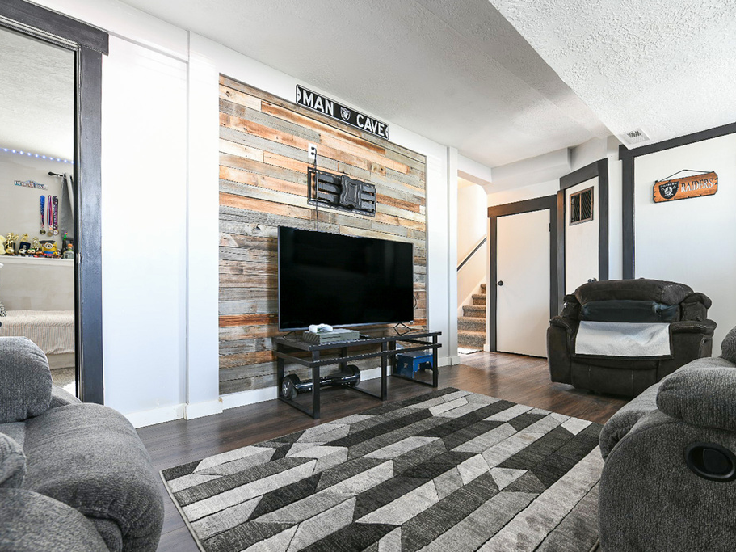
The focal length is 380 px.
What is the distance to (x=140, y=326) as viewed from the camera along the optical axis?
246 centimetres

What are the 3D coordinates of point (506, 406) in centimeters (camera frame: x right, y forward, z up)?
(102, 277, -96)

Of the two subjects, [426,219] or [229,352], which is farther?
[426,219]

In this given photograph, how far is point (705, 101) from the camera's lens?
297 cm

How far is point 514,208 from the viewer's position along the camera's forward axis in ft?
18.0

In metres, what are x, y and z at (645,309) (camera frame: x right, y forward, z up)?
(2.22, 2.98, -0.26)

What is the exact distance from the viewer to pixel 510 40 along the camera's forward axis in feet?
8.22

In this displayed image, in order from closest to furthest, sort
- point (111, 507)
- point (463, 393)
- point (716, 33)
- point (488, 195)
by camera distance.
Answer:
point (111, 507), point (716, 33), point (463, 393), point (488, 195)

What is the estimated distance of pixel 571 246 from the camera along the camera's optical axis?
4750mm

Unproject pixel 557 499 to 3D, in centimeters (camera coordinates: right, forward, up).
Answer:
(77, 151, -90)

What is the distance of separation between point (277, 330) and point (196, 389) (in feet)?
2.35

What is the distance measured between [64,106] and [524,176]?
5014 mm

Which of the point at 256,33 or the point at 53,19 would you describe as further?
the point at 256,33

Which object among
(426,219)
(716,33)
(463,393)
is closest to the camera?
(716,33)

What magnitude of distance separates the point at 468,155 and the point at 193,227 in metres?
3.73

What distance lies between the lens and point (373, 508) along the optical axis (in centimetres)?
146

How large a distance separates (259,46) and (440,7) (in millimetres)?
1311

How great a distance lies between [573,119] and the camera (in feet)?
12.5

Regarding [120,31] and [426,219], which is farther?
[426,219]

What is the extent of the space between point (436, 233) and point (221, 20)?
286 cm

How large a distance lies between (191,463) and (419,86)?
10.4 ft

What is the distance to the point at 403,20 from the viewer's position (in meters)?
2.46

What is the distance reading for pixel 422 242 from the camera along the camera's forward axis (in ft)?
14.1
